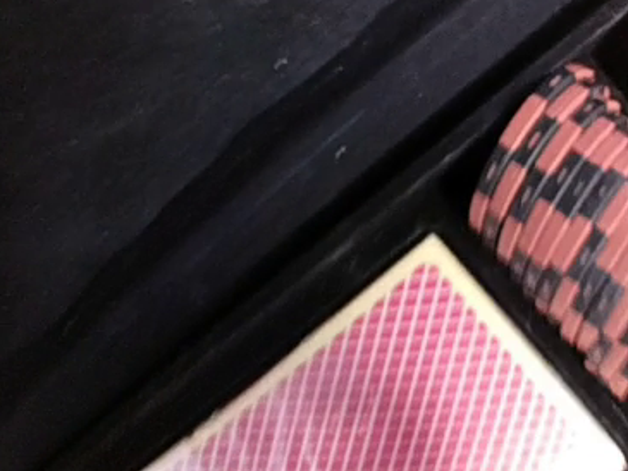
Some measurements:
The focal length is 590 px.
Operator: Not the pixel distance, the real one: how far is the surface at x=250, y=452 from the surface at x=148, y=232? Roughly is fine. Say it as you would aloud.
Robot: two inches
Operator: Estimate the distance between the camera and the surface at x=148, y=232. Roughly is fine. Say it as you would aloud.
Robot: four inches
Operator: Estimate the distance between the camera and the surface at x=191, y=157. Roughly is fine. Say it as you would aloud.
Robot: four inches
